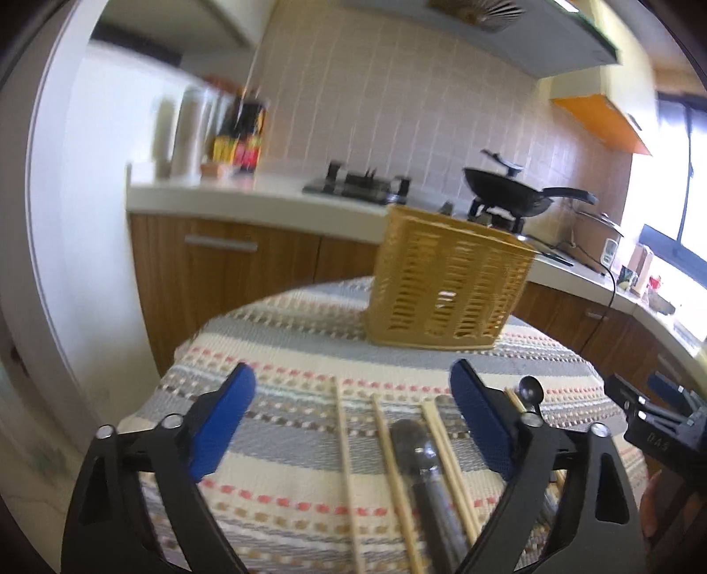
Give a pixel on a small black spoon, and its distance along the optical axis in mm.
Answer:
[530, 391], 248 mm

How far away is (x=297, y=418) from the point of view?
199 millimetres

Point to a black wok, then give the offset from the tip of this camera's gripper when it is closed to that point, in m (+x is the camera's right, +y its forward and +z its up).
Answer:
(508,190), offset (0.424, 0.485, 0.314)

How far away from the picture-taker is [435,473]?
169 mm

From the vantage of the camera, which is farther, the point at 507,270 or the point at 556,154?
the point at 556,154

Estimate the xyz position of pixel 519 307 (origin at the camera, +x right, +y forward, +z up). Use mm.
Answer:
(378, 536, -34)

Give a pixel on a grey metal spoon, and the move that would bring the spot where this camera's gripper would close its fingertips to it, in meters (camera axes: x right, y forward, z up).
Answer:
(418, 446), offset (0.053, 0.061, -0.090)

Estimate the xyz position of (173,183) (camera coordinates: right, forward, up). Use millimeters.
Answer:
(-336, 394, 205)

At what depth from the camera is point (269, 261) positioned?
0.454m

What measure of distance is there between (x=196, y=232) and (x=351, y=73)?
2.668ft

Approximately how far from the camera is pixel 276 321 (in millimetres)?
306

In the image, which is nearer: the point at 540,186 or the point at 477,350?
the point at 477,350

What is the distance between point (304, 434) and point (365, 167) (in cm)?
93.7

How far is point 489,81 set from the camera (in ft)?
2.449

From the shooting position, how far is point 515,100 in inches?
30.60

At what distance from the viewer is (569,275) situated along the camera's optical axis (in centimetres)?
48.0

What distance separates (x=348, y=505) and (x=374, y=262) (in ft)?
1.241

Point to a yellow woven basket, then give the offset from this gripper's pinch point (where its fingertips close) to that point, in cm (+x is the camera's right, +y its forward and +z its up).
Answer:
(446, 283), offset (9.7, 14.0, 4.5)

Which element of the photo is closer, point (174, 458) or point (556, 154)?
point (174, 458)

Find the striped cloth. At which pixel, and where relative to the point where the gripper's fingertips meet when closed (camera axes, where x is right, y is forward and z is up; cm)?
(283, 349), offset (-7.2, 13.8, -2.3)

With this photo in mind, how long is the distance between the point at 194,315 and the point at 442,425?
511 mm

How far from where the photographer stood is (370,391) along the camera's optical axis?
0.240 m
